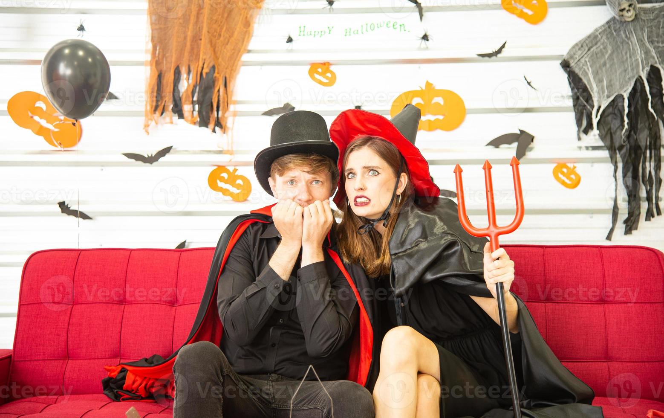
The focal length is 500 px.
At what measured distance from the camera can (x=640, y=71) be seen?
2877mm

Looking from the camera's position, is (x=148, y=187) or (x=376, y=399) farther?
(x=148, y=187)

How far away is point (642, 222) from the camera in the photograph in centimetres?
285

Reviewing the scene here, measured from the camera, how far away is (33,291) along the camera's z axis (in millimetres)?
2488

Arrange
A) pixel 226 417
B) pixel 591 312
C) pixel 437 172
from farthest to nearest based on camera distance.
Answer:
pixel 437 172
pixel 591 312
pixel 226 417

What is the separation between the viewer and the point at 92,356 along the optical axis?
243 centimetres

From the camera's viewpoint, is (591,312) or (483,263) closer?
(483,263)

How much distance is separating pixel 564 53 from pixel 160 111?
2.44 meters

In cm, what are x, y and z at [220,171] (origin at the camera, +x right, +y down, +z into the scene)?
(-68, -23, 303)

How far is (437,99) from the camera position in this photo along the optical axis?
2.99 metres

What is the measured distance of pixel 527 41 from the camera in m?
2.97

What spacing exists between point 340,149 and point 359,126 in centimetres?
15

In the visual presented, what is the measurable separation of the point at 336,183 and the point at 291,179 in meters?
0.24

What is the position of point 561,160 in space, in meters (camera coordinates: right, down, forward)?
(1.34, -0.29, 2.91)

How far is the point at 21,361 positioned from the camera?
7.83ft

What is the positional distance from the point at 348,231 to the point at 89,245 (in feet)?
5.67

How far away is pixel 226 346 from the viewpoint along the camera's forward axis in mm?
2104

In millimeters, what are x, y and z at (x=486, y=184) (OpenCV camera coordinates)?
(501, -80, 1622)

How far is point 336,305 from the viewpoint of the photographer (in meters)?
2.02

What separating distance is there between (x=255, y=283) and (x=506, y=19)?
2207 millimetres

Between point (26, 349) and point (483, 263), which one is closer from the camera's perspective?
point (483, 263)

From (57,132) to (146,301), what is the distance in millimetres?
1328

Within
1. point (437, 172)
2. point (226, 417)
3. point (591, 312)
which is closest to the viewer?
point (226, 417)
